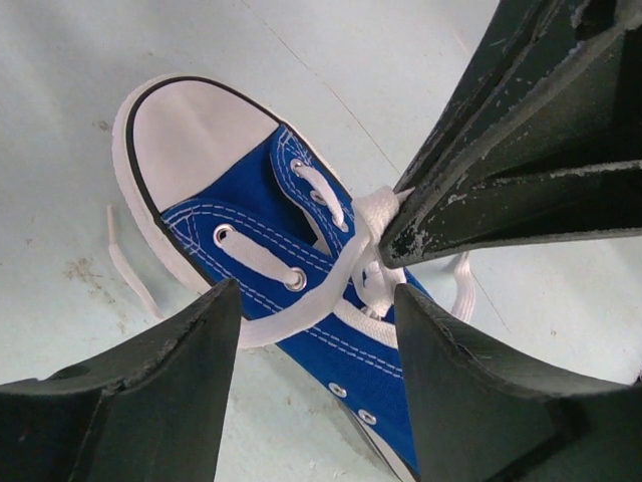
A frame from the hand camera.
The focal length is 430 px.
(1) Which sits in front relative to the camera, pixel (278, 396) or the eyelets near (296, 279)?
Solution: eyelets near (296, 279)
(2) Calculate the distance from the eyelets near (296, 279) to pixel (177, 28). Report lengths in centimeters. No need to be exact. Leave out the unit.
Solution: 16
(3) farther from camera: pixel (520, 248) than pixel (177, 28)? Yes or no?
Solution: Yes.
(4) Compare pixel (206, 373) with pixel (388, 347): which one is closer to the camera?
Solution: pixel (206, 373)
